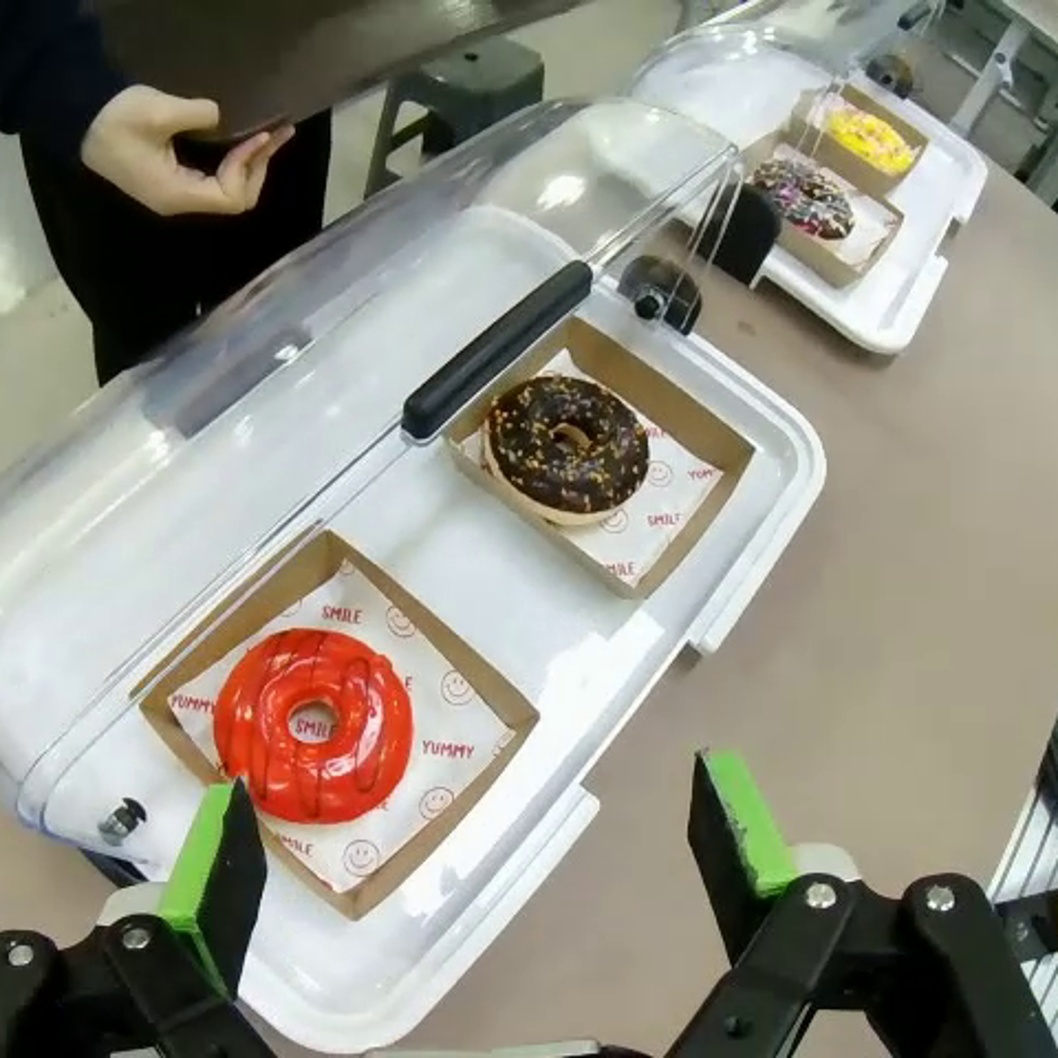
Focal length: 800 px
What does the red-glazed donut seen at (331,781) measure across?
0.091 m.
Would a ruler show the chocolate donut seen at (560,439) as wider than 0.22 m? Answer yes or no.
No.
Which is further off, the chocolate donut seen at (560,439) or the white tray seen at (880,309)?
The white tray.
